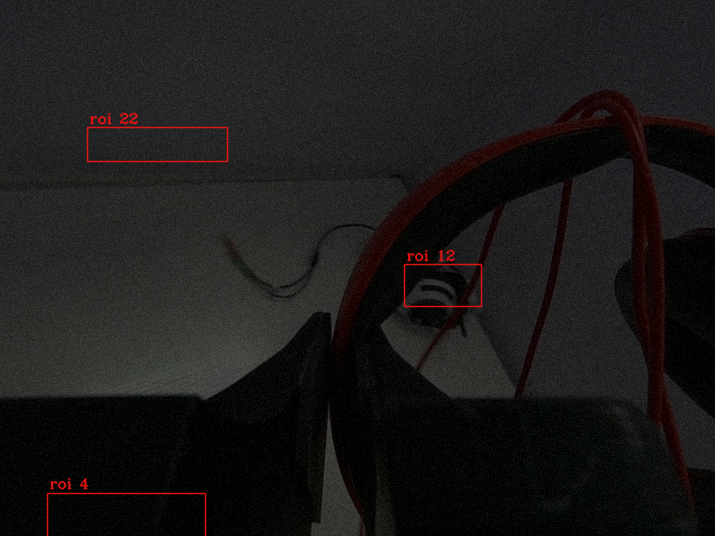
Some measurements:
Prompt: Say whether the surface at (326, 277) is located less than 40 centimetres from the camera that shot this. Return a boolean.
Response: False

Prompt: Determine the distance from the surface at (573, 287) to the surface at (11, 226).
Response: 79.7 centimetres.

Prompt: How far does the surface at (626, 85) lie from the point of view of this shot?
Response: 63.9 centimetres.

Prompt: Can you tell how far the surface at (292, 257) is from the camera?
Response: 67.9 centimetres.

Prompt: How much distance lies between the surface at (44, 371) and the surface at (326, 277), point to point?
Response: 38.4 centimetres.

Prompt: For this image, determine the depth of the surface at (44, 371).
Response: 43.3 centimetres.

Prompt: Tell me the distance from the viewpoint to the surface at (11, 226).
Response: 48.1 centimetres.

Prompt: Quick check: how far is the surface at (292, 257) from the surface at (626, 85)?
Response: 56.0 centimetres.

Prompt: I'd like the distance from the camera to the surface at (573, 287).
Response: 73.9 centimetres.

